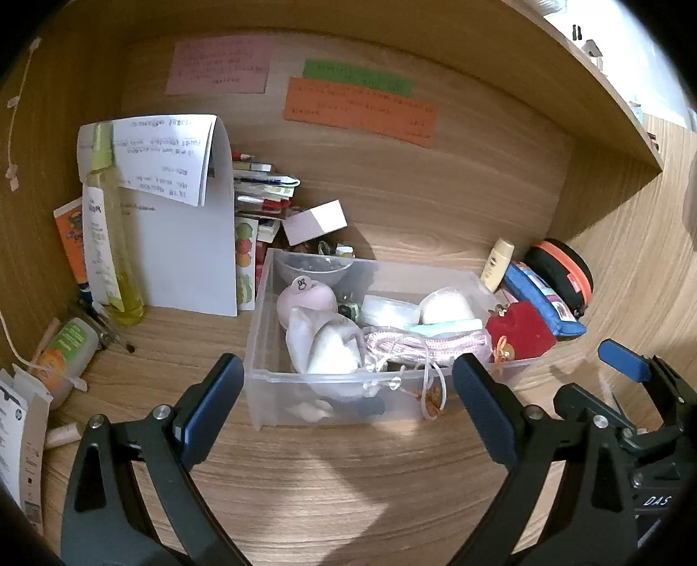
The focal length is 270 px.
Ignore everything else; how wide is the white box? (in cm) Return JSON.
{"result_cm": 3.3}
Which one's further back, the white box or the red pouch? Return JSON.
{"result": "white box"}
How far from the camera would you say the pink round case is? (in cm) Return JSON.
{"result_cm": 24.9}
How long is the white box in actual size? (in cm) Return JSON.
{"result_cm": 7.1}
